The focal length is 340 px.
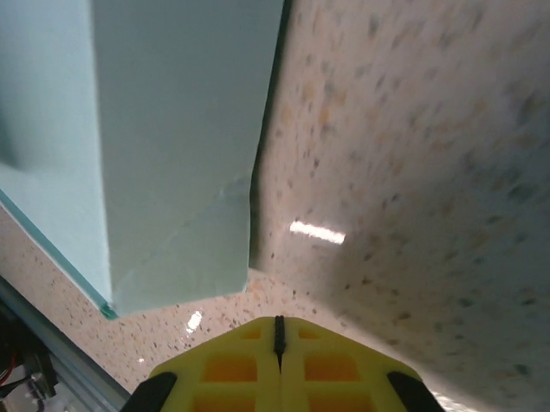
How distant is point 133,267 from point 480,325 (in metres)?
0.084

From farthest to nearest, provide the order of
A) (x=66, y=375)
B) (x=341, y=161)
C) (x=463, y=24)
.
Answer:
(x=66, y=375)
(x=341, y=161)
(x=463, y=24)

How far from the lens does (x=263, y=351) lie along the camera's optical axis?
0.228 feet

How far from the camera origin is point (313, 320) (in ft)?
0.347

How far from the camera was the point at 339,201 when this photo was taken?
0.088 m

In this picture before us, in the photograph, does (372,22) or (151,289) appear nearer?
(372,22)

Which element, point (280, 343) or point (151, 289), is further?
point (151, 289)

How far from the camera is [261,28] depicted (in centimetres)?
7.7

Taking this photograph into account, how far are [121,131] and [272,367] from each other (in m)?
0.055

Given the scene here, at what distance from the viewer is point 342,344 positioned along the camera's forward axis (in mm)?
72

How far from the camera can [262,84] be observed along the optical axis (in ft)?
0.282

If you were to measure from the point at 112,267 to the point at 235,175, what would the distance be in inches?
1.54

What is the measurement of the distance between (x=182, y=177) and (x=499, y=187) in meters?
0.068

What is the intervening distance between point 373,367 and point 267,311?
0.193ft

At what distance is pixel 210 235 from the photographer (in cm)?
9.7

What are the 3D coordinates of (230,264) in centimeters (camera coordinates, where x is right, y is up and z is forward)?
(-1.4, -1.8, 10.6)

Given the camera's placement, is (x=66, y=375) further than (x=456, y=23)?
Yes

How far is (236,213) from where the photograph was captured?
101 mm

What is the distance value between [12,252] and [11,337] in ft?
0.462

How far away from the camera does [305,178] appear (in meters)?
0.092

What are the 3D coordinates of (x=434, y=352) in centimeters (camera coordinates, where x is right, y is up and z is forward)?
(4.0, -3.7, 8.4)

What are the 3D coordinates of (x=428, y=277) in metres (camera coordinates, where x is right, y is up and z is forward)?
(0.036, -0.017, 0.079)

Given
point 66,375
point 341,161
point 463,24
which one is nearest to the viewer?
point 463,24
